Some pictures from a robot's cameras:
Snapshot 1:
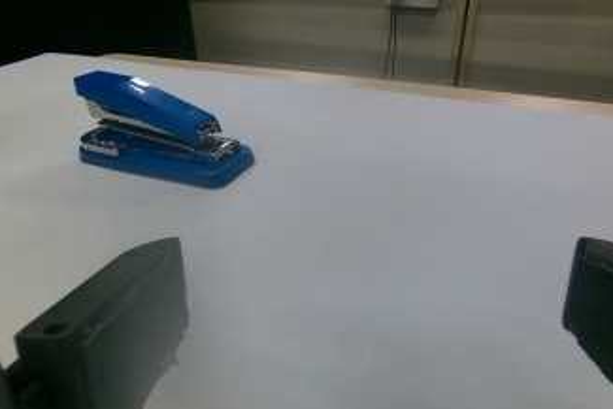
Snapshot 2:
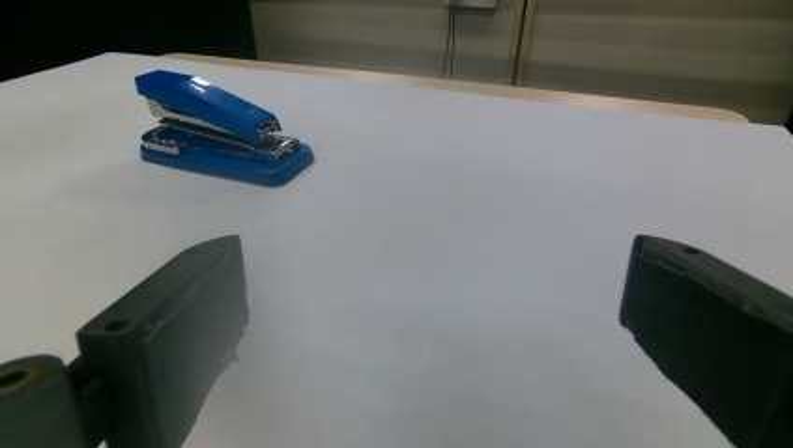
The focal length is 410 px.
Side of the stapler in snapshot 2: left.
